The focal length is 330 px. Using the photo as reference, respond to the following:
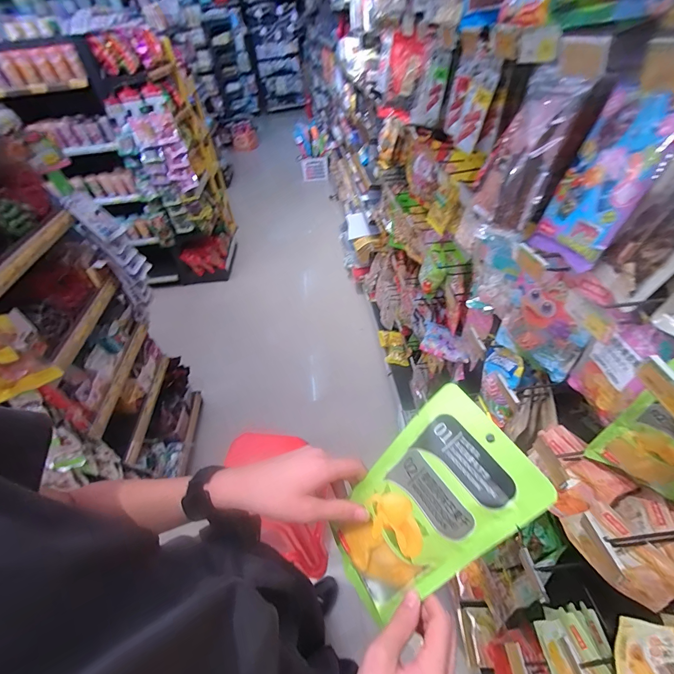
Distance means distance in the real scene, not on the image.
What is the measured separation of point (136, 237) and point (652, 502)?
9.784 feet

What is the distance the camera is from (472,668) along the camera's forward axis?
1.031 meters

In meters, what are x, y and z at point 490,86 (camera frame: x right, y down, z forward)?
(0.330, -0.537, 0.726)

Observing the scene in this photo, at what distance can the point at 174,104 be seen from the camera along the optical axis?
2206 mm

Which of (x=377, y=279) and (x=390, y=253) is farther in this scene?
(x=377, y=279)

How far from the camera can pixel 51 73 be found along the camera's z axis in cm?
178.3

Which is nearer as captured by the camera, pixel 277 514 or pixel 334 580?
pixel 277 514

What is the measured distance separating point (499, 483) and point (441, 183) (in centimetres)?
102.8

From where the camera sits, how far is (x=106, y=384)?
1.218 m

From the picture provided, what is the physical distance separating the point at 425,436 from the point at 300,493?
0.138 meters

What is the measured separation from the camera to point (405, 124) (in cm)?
130.1

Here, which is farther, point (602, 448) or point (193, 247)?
point (193, 247)

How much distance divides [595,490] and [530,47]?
0.756 meters

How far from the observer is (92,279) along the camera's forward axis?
1195mm

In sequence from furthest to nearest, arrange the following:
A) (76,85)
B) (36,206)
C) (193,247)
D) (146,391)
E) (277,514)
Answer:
(193,247) > (76,85) > (146,391) > (36,206) > (277,514)

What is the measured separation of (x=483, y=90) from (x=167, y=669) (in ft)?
3.381

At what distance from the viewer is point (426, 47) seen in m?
1.148

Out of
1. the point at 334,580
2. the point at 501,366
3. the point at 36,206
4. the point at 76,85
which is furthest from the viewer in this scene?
the point at 76,85

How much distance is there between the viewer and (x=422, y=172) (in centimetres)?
120.5

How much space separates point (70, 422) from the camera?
0.958 m

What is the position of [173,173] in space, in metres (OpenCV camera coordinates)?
(-1.056, -1.052, 2.159)

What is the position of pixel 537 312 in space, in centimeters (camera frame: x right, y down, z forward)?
(41.0, -4.9, 68.6)

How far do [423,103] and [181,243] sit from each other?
208.9 centimetres
